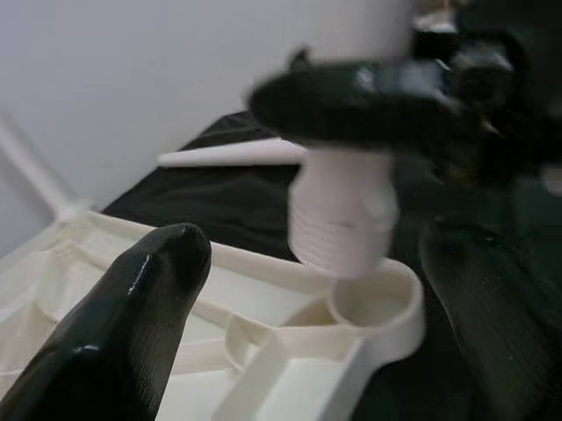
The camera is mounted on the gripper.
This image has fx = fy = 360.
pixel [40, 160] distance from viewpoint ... 47.0 centimeters
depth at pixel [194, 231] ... 9.6 centimeters
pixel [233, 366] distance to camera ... 21.7 centimeters
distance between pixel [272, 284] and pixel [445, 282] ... 17.3 centimeters
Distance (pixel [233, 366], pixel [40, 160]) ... 42.5 centimeters
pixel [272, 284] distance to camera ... 24.7 centimeters
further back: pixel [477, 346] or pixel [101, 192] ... pixel [101, 192]
